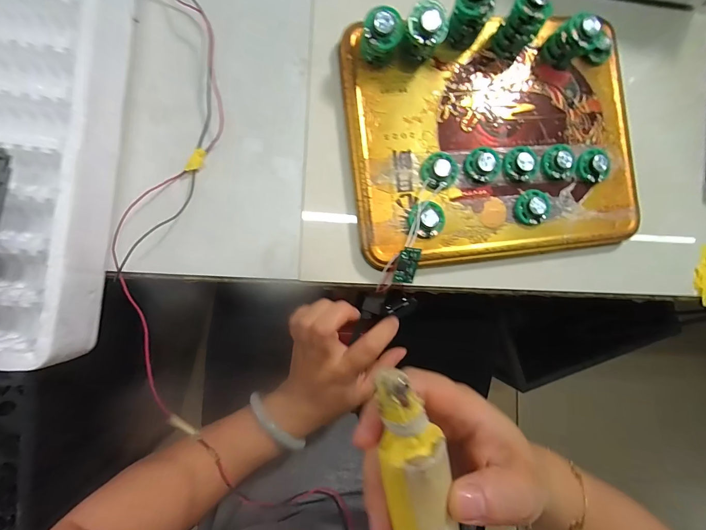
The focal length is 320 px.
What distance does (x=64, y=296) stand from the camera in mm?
199

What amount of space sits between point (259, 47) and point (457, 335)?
51.3 centimetres

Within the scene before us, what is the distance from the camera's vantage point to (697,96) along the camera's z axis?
0.31 meters

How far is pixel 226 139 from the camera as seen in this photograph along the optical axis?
250mm

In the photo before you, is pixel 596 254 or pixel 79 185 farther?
pixel 596 254

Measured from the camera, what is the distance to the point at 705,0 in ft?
0.97

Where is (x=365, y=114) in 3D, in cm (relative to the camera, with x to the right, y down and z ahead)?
(1.0, -11.6, 25.2)

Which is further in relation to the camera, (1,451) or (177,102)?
(1,451)

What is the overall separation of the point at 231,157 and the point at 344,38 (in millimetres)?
128

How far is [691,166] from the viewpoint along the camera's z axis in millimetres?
307

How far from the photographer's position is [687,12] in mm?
308

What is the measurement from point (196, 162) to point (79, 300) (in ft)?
0.40

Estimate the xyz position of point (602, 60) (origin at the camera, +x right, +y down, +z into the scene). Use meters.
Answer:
(0.214, -0.175, 0.275)

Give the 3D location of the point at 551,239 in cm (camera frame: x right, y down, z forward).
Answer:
(16.3, -2.1, 26.3)

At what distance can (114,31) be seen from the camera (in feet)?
0.73

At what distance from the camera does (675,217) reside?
1.035ft

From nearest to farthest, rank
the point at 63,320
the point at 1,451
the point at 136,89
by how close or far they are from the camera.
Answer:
the point at 63,320
the point at 136,89
the point at 1,451

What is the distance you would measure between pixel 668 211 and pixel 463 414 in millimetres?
341

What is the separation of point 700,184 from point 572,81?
163 millimetres

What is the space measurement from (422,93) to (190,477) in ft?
1.20

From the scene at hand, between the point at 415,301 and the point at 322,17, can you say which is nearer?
the point at 322,17

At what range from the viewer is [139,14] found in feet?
0.81

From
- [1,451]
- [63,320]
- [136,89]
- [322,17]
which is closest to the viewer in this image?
[63,320]
